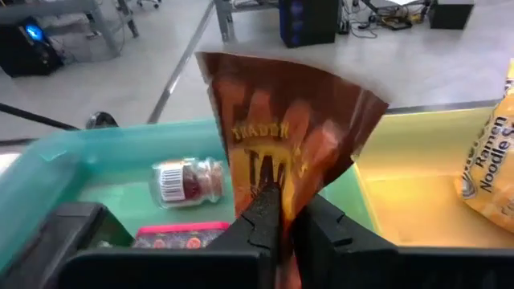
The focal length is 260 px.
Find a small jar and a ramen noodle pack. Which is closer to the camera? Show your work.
Small jar: pixel (189, 181), depth ≈ 20.4 cm
Ramen noodle pack: pixel (490, 164), depth ≈ 17.9 cm
Comparison: 17.9 < 20.4
Closer: ramen noodle pack
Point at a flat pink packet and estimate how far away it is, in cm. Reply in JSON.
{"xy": [181, 235], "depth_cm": 15.7}
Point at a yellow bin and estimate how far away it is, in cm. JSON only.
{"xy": [418, 173], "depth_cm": 22.6}
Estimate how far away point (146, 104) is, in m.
1.924
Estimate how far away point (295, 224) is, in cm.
8.7
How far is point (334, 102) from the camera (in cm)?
8.0
